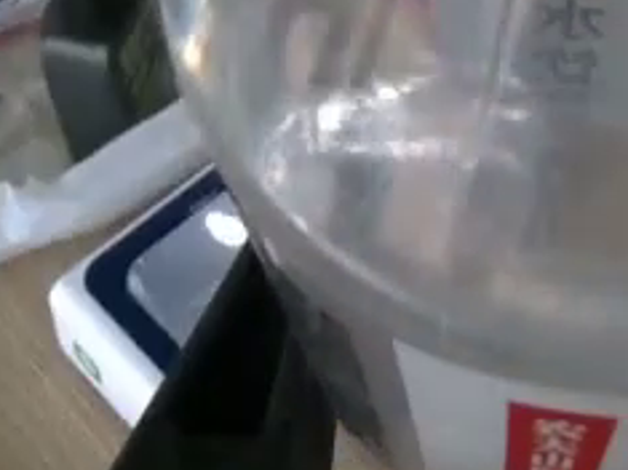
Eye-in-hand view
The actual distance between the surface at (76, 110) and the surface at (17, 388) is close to 13 cm.
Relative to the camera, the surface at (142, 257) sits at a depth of 38 cm.
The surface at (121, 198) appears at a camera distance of 39 cm.
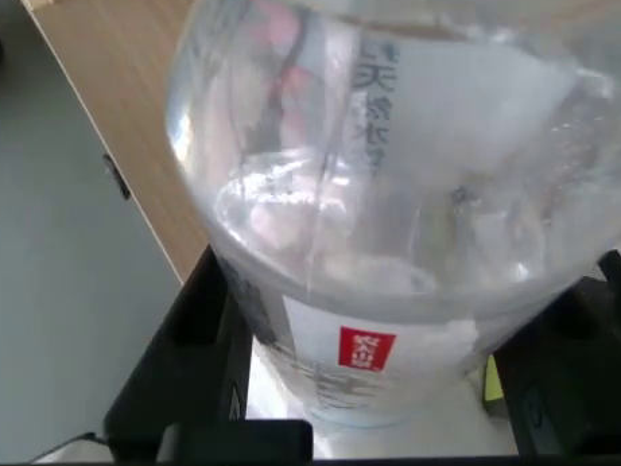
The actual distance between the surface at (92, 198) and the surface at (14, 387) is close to 46 cm.
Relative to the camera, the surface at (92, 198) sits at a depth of 111 cm.
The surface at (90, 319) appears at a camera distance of 97 cm.
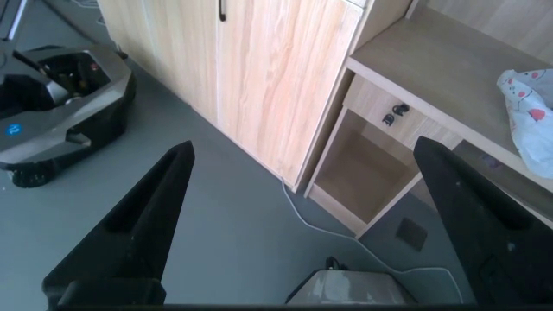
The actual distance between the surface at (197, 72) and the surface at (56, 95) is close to 53 cm.
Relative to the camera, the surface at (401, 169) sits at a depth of 122 cm.
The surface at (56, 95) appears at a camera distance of 107 cm.
